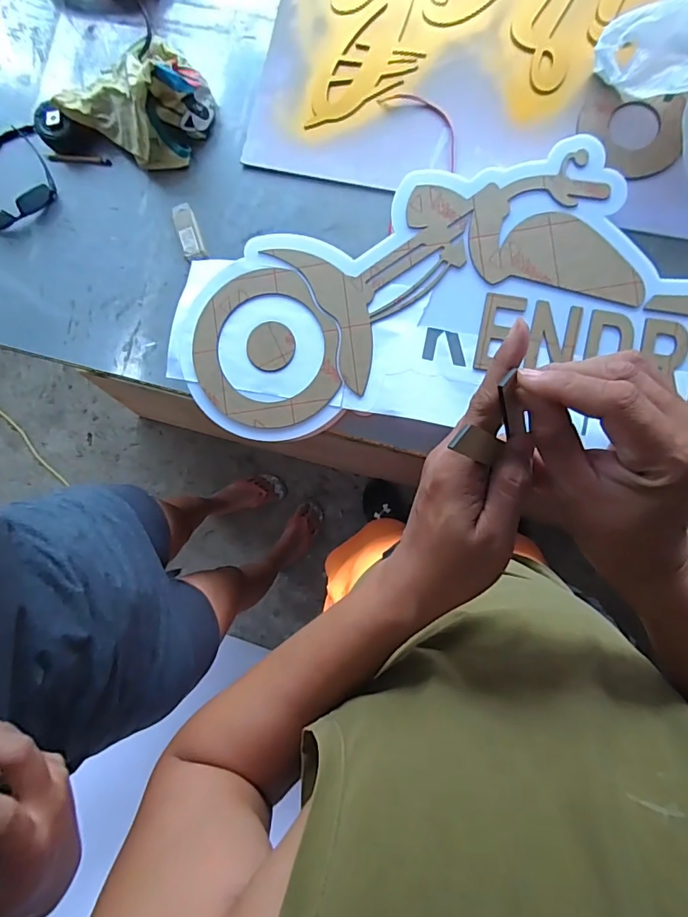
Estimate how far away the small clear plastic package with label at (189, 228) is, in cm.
78.1
